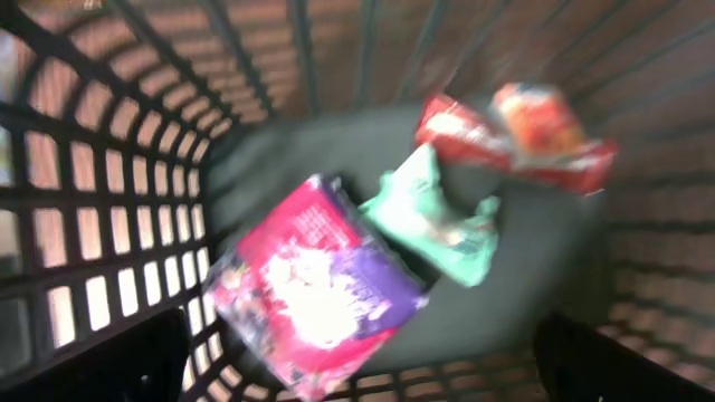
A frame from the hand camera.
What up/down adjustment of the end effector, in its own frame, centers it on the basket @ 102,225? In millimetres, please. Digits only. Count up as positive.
-23

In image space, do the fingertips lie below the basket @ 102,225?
yes

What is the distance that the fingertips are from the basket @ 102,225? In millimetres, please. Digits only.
168

